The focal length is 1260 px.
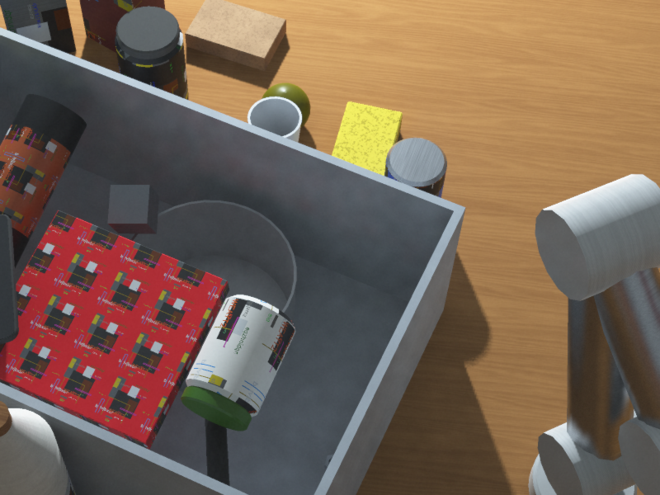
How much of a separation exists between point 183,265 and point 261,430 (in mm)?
218

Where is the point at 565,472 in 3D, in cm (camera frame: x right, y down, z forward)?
(24.3, 23.2, 129.9)

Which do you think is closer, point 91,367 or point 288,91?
point 91,367

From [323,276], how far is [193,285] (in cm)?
23.9

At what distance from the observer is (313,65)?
1.738 m

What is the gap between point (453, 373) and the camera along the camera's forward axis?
4.880 ft

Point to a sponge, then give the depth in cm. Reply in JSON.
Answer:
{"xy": [367, 136], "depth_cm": 162.3}

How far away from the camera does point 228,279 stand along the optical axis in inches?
60.60

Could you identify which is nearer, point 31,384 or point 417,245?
point 31,384

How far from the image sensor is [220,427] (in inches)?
50.92

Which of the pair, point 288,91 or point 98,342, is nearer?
point 98,342

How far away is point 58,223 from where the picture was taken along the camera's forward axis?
4.539 feet

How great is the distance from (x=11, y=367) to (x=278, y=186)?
0.365 metres

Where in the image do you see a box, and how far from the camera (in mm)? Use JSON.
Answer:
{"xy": [236, 33], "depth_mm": 1729}

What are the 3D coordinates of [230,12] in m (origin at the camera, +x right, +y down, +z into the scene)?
(-0.138, -0.327, 1.750)

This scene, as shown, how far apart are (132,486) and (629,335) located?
1.680 feet

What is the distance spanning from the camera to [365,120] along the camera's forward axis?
1637 mm

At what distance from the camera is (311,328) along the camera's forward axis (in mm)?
1510

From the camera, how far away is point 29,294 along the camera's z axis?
1.353 m
